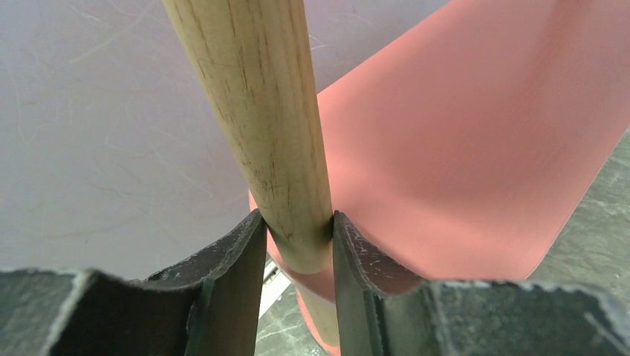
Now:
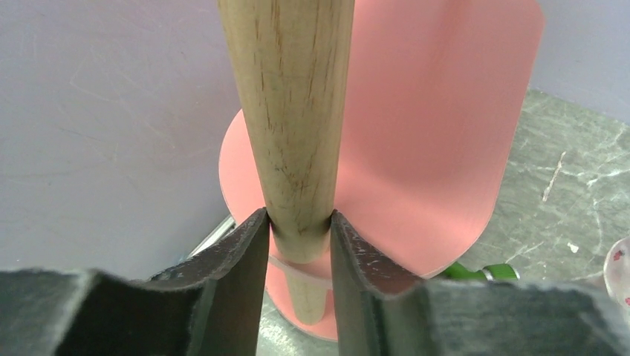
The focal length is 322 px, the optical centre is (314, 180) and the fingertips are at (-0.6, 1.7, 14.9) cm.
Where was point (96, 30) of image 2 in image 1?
[131, 88]
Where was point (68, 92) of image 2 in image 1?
[103, 151]
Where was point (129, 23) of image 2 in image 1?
[164, 78]
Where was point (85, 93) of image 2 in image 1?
[119, 150]
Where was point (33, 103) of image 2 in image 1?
[69, 165]
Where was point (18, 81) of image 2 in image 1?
[54, 146]
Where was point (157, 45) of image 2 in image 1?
[193, 97]
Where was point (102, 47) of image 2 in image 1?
[137, 105]
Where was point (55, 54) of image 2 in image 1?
[90, 116]
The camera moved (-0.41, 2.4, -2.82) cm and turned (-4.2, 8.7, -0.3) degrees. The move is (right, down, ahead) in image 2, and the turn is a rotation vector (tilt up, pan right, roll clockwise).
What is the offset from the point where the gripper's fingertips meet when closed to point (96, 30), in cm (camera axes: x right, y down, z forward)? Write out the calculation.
Match in image 1: (131, 88)
Lens distortion: small
Corrected for the turn = (131, 88) rotated by (4.2, -8.7, 0.3) degrees = (54, 49)
Parallax in x = 54 − 96 = -42 px
Pixels from centre = 54 − 314 = -260 px
Depth = (focal length × move right − pixels from centre × move ahead) ÷ parallax = (322 × (-0.41) − (-260) × (-2.82)) ÷ (-42) = (-132.02 − 733.2) ÷ (-42) = -865.22 ÷ (-42) = 20.6 cm
Right of the camera ≈ -14.1 cm
Down from the camera ≈ -9.8 cm
From the fingertips = (right, down, depth) − fingertips = (-14.1, -9.8, 20.6) − (-0.6, 1.7, 14.9) = (-13.5, -11.5, 5.7) cm
Would closing now pinch that exact spot? no
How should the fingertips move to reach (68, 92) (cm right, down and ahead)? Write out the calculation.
Match in image 1: (103, 151)
Lens distortion: small
Corrected for the turn = (103, 151) rotated by (4.2, -8.7, 0.3) degrees = (22, 120)
Parallax in x = 22 − 68 = -46 px
Pixels from centre = 22 − 314 = -292 px
Depth = (focal length × move right − pixels from centre × move ahead) ÷ parallax = (322 × (-0.41) − (-292) × (-2.82)) ÷ (-46) = (-132.02 − 823.44) ÷ (-46) = -955.46 ÷ (-46) = 20.8 cm
Right of the camera ≈ -16.1 cm
Down from the camera ≈ -5.8 cm
From the fingertips = (right, down, depth) − fingertips = (-16.1, -5.8, 20.8) − (-0.6, 1.7, 14.9) = (-15.5, -7.5, 5.9) cm
Would closing now pinch that exact spot? no
